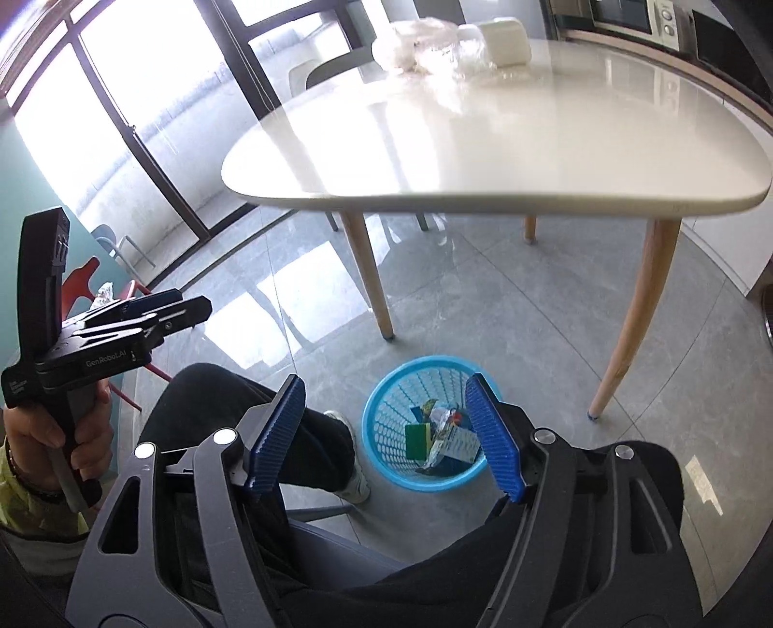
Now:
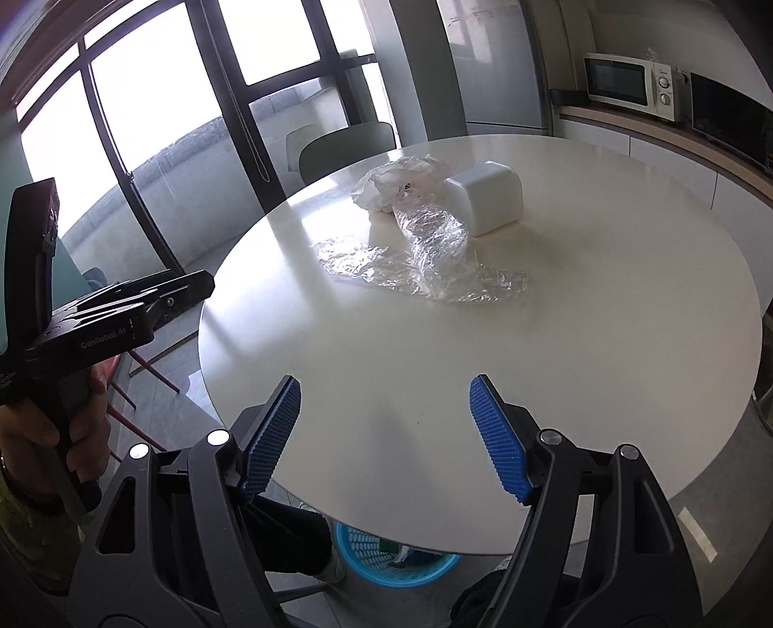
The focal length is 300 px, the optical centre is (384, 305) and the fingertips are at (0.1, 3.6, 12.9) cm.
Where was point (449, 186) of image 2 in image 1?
[463, 31]
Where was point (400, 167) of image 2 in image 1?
[418, 24]
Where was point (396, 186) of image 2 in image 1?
[416, 39]
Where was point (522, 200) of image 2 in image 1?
[527, 44]
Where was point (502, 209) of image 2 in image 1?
[510, 50]
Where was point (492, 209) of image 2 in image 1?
[501, 49]
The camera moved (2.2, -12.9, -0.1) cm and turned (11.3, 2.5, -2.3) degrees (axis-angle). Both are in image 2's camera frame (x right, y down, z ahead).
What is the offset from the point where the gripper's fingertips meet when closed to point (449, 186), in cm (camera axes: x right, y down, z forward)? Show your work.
In image 1: (463, 31)
Lens distortion: too large to triangulate
Depth by eye ≈ 26.0 cm
Right of the camera ≈ 6.1 cm
Down from the camera ≈ -11.2 cm
From the fingertips = (right, down, depth) - fingertips = (6.1, -11.2, 26.0) - (0.1, 3.6, 12.9) = (6.0, -14.8, 13.1) cm
Would the fingertips close on that exact spot? no
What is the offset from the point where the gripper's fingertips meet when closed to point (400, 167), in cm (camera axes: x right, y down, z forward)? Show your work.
In image 1: (418, 24)
Lens distortion: too large to triangulate
Depth by eye ≈ 28.1 cm
Right of the camera ≈ 1.6 cm
Down from the camera ≈ -14.1 cm
From the fingertips = (right, down, depth) - fingertips = (1.6, -14.1, 28.1) - (0.1, 3.6, 12.9) = (1.5, -17.7, 15.2) cm
Would the fingertips close on that exact spot? no
